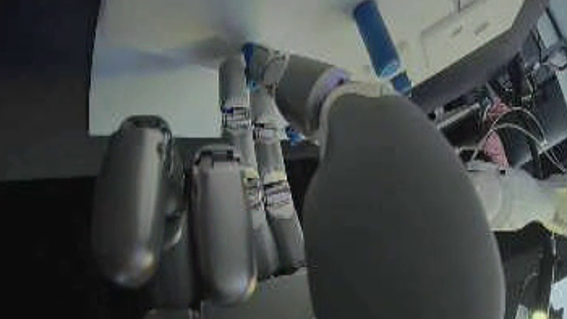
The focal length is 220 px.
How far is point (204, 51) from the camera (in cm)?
11.3
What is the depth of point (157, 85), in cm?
11.6
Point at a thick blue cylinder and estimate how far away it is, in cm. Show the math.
Location: (383, 55)
Edges: (362, 1), (391, 75)
Span in the image = √((391 − 362)² + (75 − 1)²) = 79 px
Physical span ≈ 4.2 cm
Depth = focal length × physical span / span in the image = 220 × 4.2 / 79 = 11.7 cm
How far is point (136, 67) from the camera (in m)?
0.095
